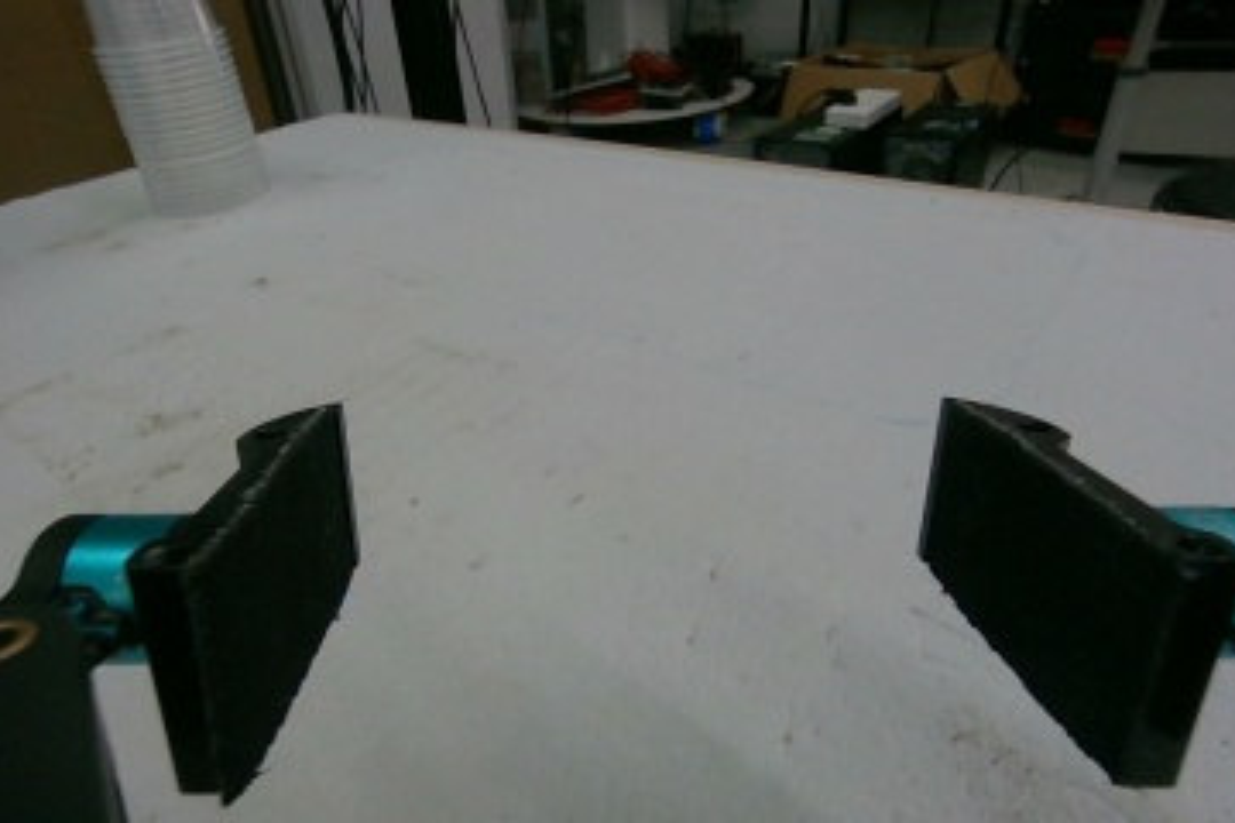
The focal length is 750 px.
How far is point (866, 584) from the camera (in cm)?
16.5
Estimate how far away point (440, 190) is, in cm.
43.8
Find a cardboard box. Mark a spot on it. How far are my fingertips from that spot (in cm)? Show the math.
Where the fingertips would meet: at (617, 454), depth ~ 11.2 cm
Cardboard box: at (934, 77), depth ~ 205.0 cm
Forward = object depth - fingertip depth = 205.0 - 11.2 = 193.8 cm
Right of the fingertips ~ 103.2 cm
Down from the fingertips ~ -93.0 cm
Total distance = sqrt(forward**2 + right**2 + down**2) = sqrt(193.8**2 + 103.2**2 + (-93.0)**2) = 238.4 cm
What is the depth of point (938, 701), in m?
0.140
